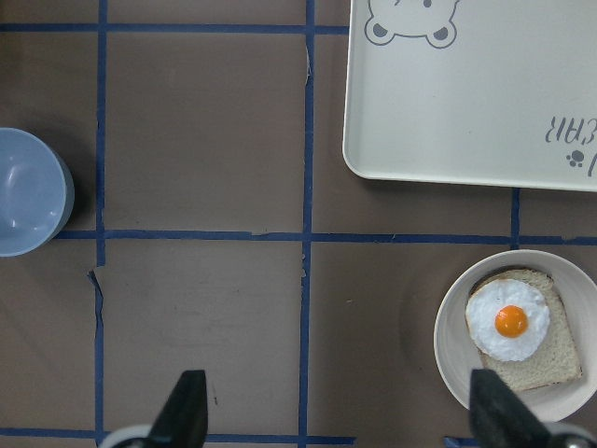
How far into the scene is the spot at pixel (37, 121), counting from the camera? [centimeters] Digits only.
50.3
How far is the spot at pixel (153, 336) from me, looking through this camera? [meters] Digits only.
0.508
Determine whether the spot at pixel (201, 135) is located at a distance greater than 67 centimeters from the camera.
no
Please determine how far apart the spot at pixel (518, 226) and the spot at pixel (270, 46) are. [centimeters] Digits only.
35.4
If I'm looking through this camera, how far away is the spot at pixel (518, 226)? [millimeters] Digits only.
501
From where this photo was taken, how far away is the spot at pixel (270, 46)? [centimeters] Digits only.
49.9
